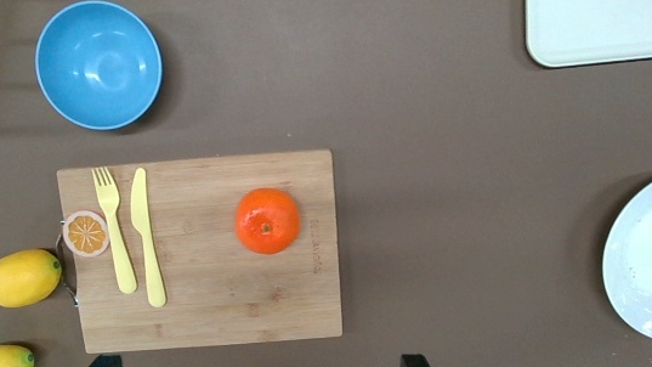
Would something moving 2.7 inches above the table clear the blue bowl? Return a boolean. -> true
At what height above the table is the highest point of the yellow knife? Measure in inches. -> 0.7
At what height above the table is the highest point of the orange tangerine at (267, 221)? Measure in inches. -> 2.7
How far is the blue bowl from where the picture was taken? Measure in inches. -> 21.2
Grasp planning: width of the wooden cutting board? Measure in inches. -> 12.8
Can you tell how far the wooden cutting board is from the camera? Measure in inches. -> 23.1
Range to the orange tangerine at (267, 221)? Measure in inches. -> 20.2
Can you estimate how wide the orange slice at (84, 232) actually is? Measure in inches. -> 2.2
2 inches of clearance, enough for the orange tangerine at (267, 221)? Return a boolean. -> false
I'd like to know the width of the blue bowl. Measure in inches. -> 5.2
